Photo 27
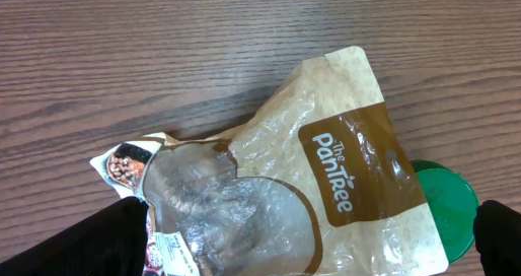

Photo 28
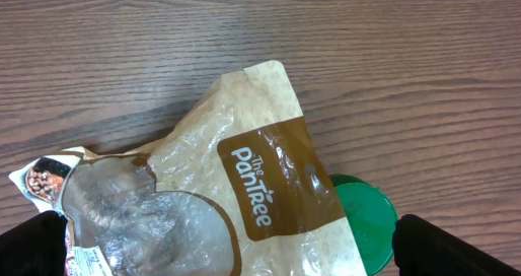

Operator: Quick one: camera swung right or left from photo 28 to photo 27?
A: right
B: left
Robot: B
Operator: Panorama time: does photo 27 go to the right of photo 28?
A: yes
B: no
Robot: B
